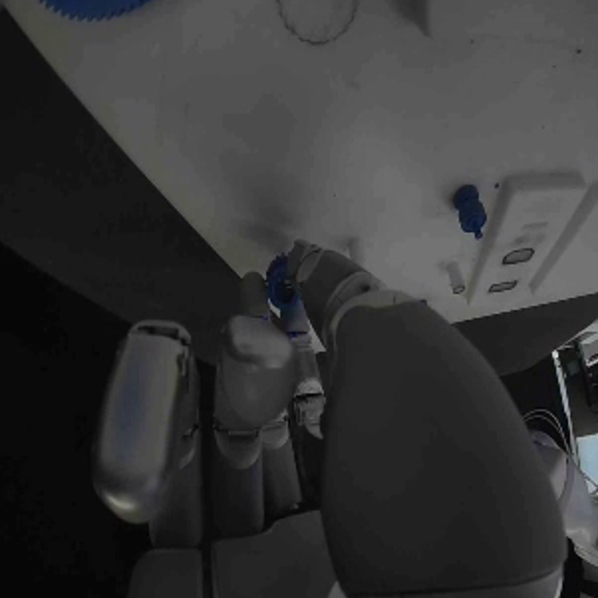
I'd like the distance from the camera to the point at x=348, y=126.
About 0.10 meters
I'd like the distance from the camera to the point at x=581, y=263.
About 0.14 meters
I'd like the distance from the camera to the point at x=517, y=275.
About 0.16 meters
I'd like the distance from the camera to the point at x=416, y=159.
About 0.11 meters
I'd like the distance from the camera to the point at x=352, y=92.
About 0.09 meters
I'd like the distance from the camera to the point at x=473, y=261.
About 0.16 meters
